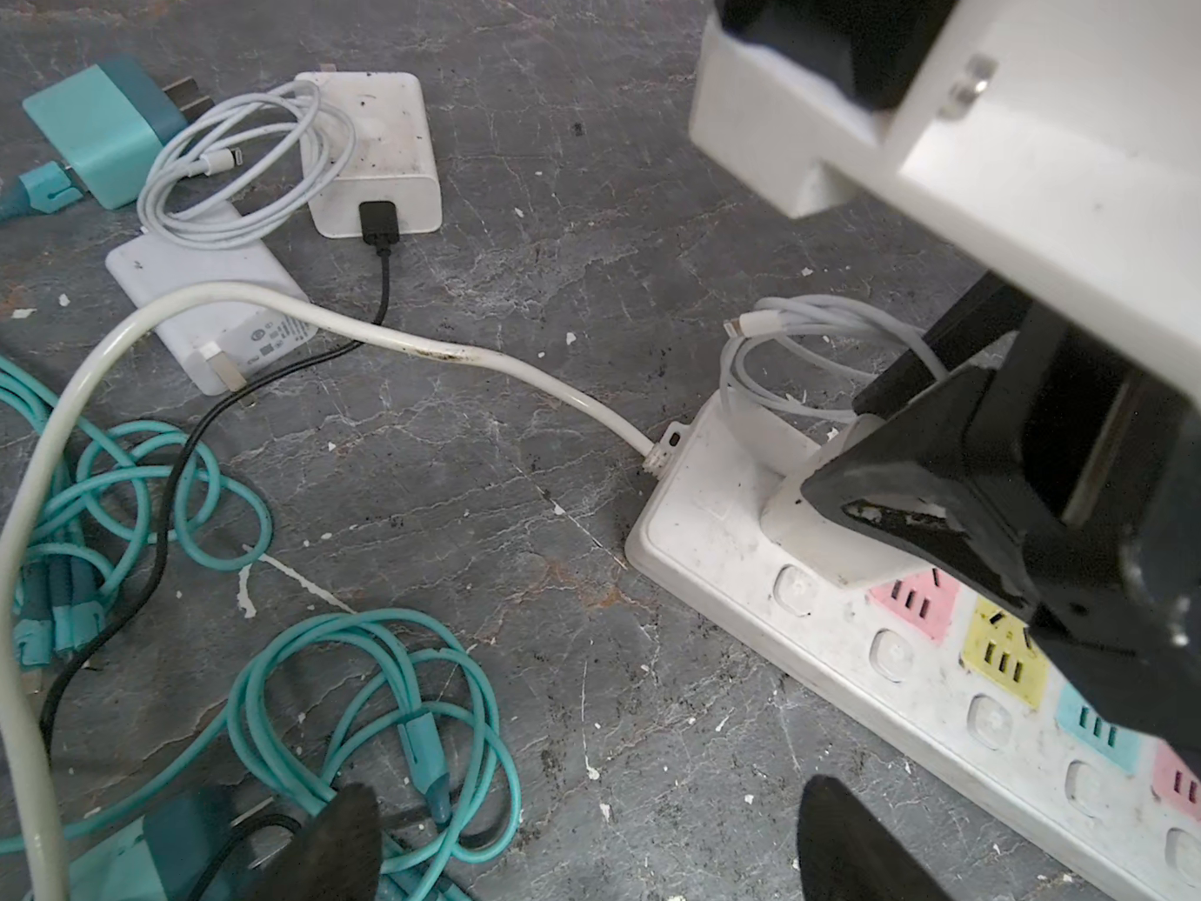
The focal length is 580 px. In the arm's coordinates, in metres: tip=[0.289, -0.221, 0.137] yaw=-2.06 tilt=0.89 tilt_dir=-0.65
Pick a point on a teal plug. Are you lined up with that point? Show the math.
Teal plug: pixel (108, 130)
Spot straight below the gripper: (526, 788)
Offset right in the image ≈ -0.182 m
Offset up in the image ≈ 0.226 m
Image right, in the arm's axes = (cos(yaw), sin(yaw)) = (cos(-2.06), sin(-2.06)) = (-0.470, -0.883)
Image up, in the arm's axes = (-sin(yaw), cos(yaw)) = (0.883, -0.470)
Move = offset right * image right + offset up * image up = -0.182 * (-0.470, -0.883) + 0.226 * (0.883, -0.470) = (0.285, 0.054) m
Target = tip + move = (0.289, -0.221) + (0.285, 0.054) = (0.574, -0.167) m
Distance to move = sqrt(0.285^2 + 0.054^2) = 0.290 m
Lined up (within 0.02 m)? 0.290 >= 0.02, so no
